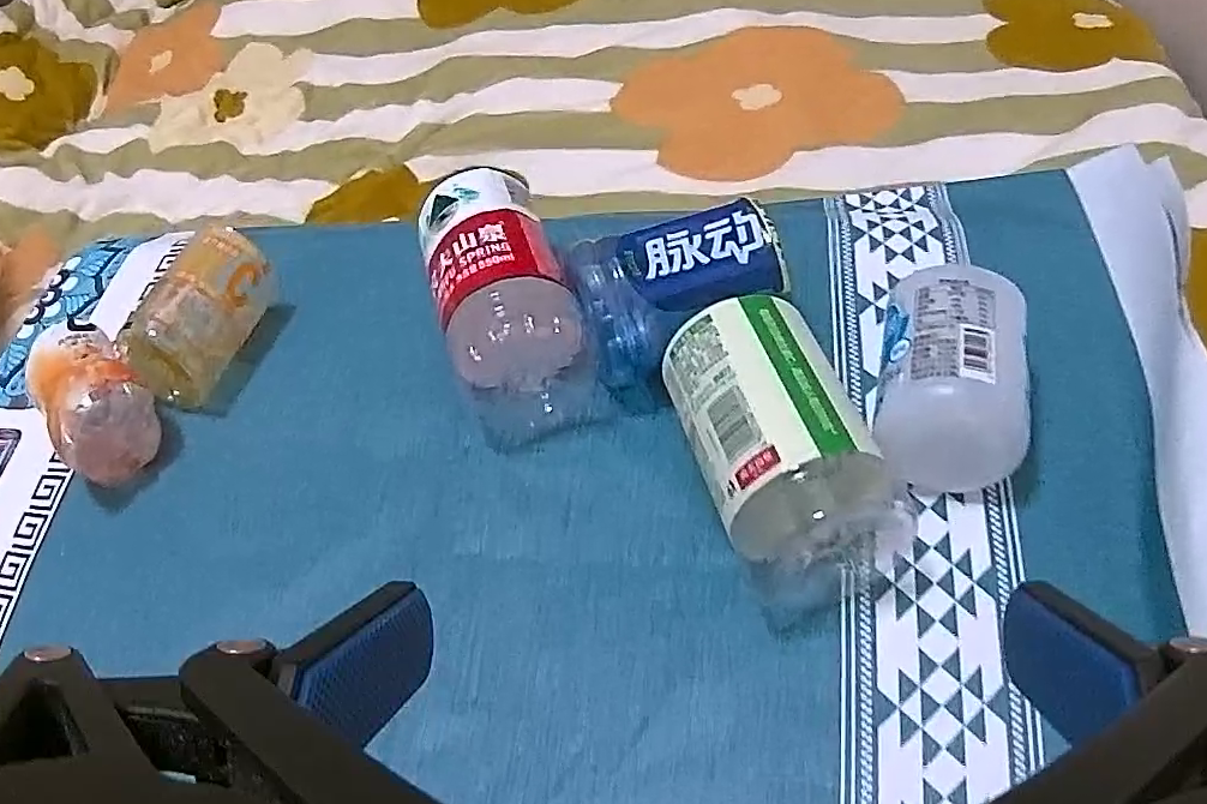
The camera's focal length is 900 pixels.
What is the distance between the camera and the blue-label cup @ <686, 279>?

36.1 cm.

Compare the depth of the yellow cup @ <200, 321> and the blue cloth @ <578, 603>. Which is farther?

The yellow cup.

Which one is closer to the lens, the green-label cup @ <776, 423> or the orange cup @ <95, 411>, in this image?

The green-label cup.

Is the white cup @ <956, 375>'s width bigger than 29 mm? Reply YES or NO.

YES.

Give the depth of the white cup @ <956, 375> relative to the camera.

31.3 cm.

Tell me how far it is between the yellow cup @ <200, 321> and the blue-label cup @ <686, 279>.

24.2 cm.

